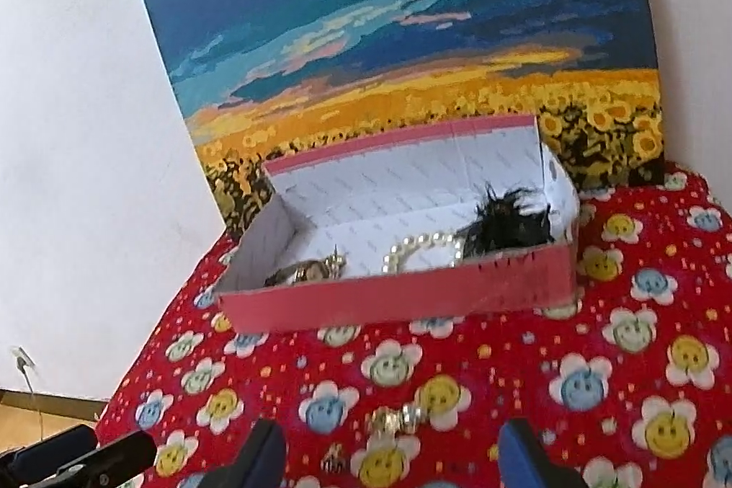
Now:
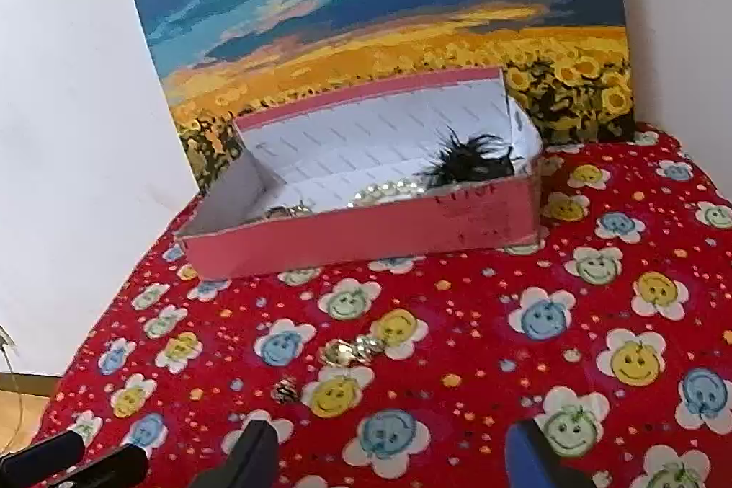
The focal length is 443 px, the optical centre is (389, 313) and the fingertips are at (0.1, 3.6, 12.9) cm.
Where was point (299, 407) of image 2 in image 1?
[348, 477]
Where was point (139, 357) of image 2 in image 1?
[178, 412]
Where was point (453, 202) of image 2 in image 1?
[495, 269]
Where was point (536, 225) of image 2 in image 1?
[573, 287]
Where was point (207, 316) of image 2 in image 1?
[247, 373]
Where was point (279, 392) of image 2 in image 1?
[327, 461]
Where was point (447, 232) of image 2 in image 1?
[488, 296]
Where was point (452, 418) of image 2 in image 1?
out of view
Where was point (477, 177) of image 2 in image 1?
[518, 243]
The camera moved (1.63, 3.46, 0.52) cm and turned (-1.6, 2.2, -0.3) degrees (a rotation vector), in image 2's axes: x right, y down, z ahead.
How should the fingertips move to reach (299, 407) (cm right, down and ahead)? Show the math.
Match in image 1: (348, 477)
Lens distortion: too large to triangulate
Estimated depth ≈ 23.7 cm
Right of the camera ≈ -5.0 cm
Down from the camera ≈ 5.2 cm
From the fingertips = (right, down, depth) - fingertips = (-5.0, 5.2, 23.7) - (0.1, 3.6, 12.9) = (-5.1, 1.6, 10.8) cm
Would closing now pinch that exact spot? no
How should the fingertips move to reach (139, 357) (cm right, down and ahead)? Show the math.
Match in image 1: (178, 412)
Lens distortion: too large to triangulate
Estimated depth ≈ 30.7 cm
Right of the camera ≈ -19.7 cm
Down from the camera ≈ 3.4 cm
From the fingertips = (right, down, depth) - fingertips = (-19.7, 3.4, 30.7) - (0.1, 3.6, 12.9) = (-19.8, -0.2, 17.8) cm
Would closing now pinch that exact spot? no
